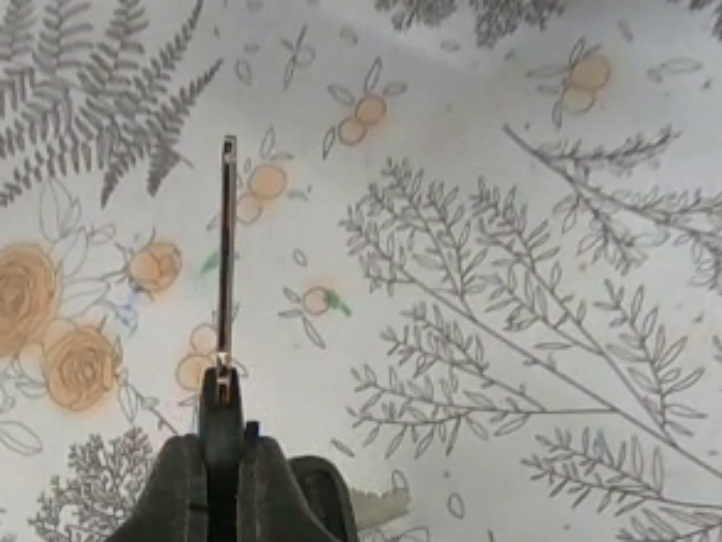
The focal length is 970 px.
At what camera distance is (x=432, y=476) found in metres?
0.245

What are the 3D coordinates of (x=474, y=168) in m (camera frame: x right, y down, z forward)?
(0.030, -0.027, 0.270)

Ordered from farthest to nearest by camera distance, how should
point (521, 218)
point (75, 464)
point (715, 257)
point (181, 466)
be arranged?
point (75, 464), point (521, 218), point (715, 257), point (181, 466)

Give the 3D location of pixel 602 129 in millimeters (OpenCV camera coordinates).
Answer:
(61, -36, 260)

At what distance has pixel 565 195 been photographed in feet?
0.846

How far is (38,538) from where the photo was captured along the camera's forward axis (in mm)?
281

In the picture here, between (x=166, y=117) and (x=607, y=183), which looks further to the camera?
(x=166, y=117)

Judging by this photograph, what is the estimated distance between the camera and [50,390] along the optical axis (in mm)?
297

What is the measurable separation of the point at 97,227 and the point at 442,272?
11.9 cm

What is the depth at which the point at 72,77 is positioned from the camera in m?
0.337

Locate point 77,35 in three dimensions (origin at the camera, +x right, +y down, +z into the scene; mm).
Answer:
(-102, -85, 344)

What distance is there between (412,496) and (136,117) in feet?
0.520

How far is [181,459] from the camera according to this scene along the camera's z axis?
12.9cm

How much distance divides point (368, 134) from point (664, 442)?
11.8 cm

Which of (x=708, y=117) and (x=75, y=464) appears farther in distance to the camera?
(x=75, y=464)

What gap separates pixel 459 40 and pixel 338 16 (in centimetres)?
4.1

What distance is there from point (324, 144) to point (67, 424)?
116 mm

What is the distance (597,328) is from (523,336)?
18mm

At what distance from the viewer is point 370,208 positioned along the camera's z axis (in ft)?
0.910

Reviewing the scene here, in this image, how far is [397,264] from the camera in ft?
0.880

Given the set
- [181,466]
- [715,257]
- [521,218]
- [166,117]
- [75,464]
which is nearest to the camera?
[181,466]

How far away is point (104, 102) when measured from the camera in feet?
1.077

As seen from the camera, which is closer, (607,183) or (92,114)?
(607,183)
